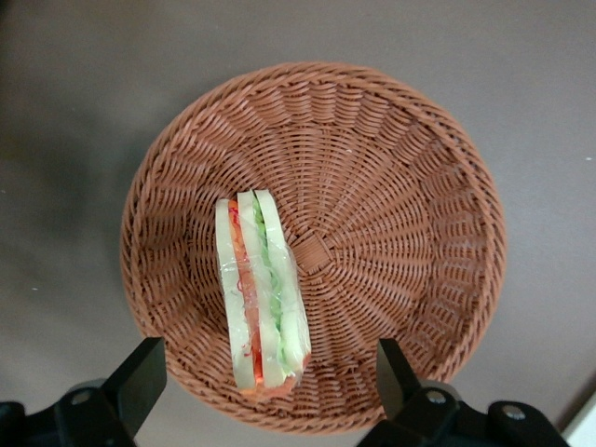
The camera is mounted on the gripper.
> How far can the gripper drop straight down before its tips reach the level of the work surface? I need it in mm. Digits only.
168
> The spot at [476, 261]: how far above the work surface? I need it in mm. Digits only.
47
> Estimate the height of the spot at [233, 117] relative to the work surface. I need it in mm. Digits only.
35
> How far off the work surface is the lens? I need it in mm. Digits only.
321
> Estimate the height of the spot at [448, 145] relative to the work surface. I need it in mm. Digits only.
56
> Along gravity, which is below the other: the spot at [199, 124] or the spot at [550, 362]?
spot at [550, 362]
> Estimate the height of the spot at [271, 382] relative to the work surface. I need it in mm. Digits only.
123
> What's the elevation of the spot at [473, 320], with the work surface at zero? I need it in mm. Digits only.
57
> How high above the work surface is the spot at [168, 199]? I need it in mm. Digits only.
31
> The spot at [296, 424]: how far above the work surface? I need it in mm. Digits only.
52
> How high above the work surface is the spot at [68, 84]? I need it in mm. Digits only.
0
